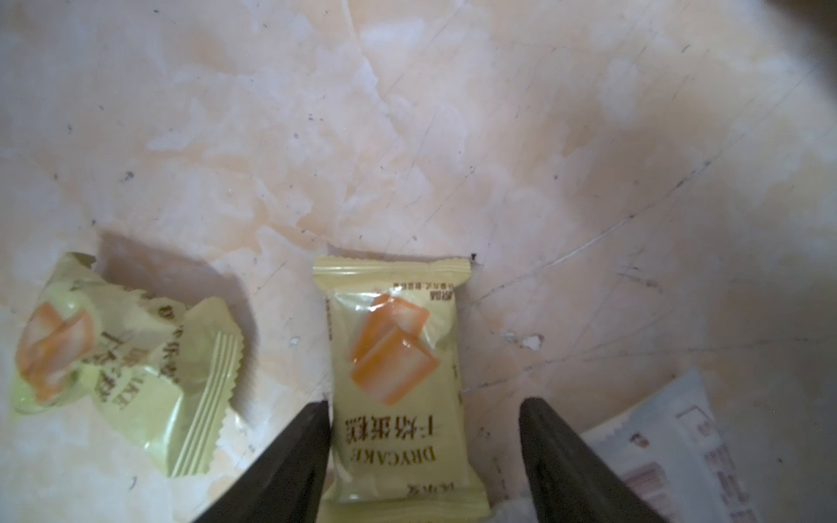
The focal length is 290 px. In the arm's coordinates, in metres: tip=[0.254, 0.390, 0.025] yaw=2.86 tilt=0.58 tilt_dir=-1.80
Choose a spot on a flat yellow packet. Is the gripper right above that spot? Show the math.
Flat yellow packet: at (394, 363)
Spot straight below the gripper: (422, 424)
Offset right in the image ≈ -0.009 m
Offset up in the image ≈ 0.019 m
Image right, in the arm's axes = (cos(yaw), sin(yaw)) = (cos(2.86), sin(2.86)) = (-0.961, 0.278)
Image up, in the arm's axes = (-sin(yaw), cos(yaw)) = (-0.278, -0.961)
Move = offset right × image right + offset up × image up = -0.009 × (-0.961, 0.278) + 0.019 × (-0.278, -0.961) = (0.003, -0.021) m
Goal = tip + move = (0.254, 0.390) + (0.003, -0.021) = (0.257, 0.369) m
Distance to move = √(0.003² + (-0.021)²) = 0.021 m
Lined up (within 0.02 m)? 0.021 ≥ 0.02, so no
